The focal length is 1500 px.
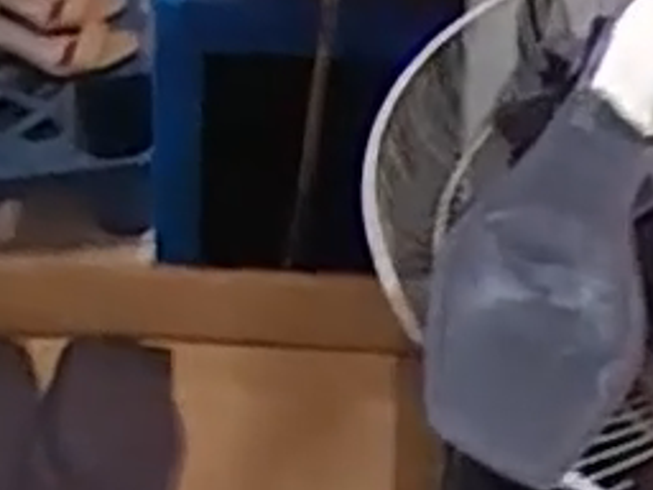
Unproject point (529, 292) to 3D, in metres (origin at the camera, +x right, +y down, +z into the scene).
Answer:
(0.078, 0.018, 0.580)

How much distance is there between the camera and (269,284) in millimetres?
971

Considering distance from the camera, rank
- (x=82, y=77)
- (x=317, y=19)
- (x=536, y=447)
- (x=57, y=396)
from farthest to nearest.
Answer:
(x=82, y=77), (x=317, y=19), (x=57, y=396), (x=536, y=447)

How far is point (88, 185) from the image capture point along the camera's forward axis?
6.183 ft

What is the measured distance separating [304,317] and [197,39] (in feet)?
1.007

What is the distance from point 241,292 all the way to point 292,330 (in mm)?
42

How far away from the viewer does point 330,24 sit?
1.061 meters

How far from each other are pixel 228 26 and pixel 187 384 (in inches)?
11.72

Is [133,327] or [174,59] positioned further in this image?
[174,59]

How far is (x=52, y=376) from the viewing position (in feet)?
3.206

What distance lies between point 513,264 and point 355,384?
390 mm

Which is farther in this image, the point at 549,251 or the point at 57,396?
the point at 57,396

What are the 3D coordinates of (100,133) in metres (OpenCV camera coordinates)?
(-0.289, -0.142, 1.920)

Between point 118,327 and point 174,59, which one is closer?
point 118,327

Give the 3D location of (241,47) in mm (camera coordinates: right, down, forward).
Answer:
(-65, -151, 1147)

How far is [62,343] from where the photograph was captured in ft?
3.243

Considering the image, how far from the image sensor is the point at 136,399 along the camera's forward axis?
0.960 meters

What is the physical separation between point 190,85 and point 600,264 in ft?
2.210

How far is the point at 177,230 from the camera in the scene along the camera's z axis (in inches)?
51.12

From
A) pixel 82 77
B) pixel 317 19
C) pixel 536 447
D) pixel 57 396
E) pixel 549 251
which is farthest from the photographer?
pixel 82 77

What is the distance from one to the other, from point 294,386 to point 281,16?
288 millimetres

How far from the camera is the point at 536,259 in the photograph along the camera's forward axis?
1.946 feet

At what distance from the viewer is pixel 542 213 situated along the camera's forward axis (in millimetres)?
615
